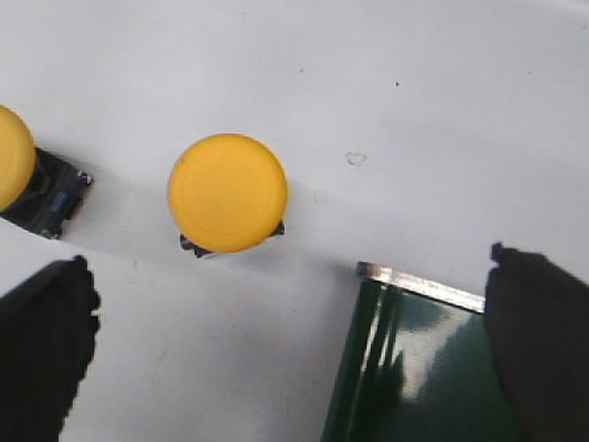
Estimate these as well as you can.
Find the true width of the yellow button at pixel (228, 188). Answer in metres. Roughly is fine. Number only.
0.04
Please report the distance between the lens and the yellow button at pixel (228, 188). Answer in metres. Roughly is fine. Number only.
0.21
